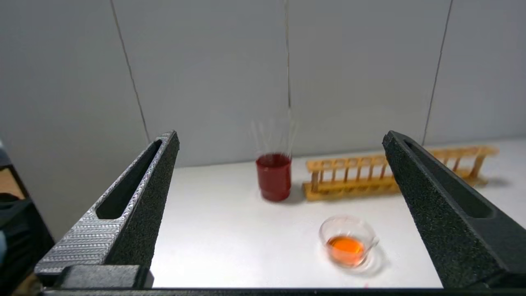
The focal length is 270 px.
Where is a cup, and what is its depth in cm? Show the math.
Position in the image: (278, 188)
Endpoints: (273, 153), (273, 201)
Size in pixels = 201 - 153 = 48 px
True size ~ 11.0 cm
Depth = focal length * true size / size in pixels = 270 * 11.0 / 48 = 61.9 cm
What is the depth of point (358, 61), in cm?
68.0
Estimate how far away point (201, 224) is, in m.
0.549
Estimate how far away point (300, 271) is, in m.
0.426
